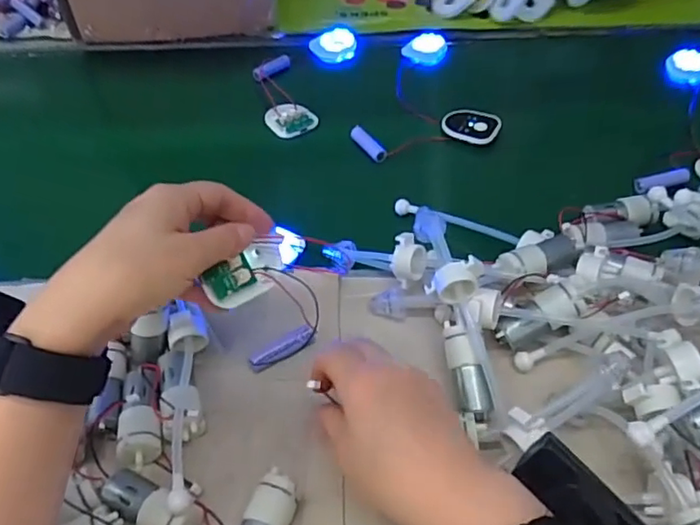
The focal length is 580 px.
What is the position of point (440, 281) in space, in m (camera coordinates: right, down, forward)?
(0.061, 0.013, 0.392)

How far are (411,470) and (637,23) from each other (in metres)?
0.733

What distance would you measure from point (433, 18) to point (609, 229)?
433 millimetres

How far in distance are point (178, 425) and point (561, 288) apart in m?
0.270

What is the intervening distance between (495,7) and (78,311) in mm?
702

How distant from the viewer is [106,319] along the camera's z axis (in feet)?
0.889

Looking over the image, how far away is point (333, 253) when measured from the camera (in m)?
0.482

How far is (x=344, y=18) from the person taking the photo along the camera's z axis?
0.799m

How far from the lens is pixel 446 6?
78.5cm

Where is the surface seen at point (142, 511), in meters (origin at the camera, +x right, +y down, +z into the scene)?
(-0.120, 0.143, 0.334)

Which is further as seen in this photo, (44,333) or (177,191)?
(177,191)

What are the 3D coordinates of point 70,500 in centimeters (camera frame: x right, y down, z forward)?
(-16.0, 13.6, 33.2)

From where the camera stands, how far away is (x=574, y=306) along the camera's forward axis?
15.65 inches

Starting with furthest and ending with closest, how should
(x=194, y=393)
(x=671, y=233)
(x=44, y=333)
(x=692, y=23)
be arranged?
(x=692, y=23) > (x=671, y=233) > (x=194, y=393) > (x=44, y=333)

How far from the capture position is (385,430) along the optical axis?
0.297m

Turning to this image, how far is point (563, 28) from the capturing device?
0.764 m

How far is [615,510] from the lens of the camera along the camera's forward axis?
0.284 metres

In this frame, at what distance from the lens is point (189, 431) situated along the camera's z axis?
37.1 centimetres

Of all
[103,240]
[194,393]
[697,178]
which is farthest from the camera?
[697,178]

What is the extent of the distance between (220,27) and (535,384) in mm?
594

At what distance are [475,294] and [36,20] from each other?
2.397 feet

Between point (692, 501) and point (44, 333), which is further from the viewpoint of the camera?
point (692, 501)
